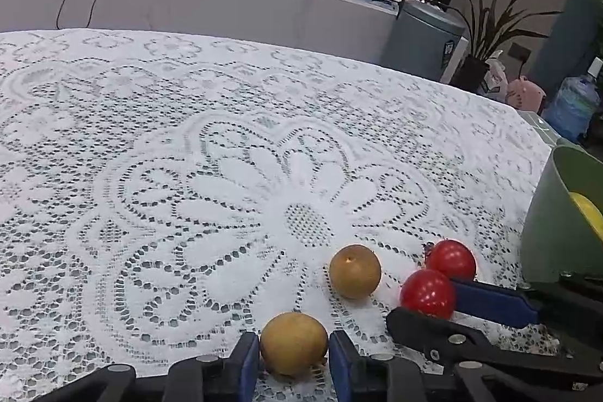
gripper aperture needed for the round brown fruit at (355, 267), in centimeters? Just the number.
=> 2.6
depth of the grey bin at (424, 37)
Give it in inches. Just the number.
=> 50.4
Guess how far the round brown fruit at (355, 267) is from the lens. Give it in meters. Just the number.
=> 0.194
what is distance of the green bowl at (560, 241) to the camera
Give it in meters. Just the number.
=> 0.200
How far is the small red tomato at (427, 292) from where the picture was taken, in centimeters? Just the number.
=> 19.3
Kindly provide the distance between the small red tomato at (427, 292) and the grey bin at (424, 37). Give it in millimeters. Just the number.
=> 1390
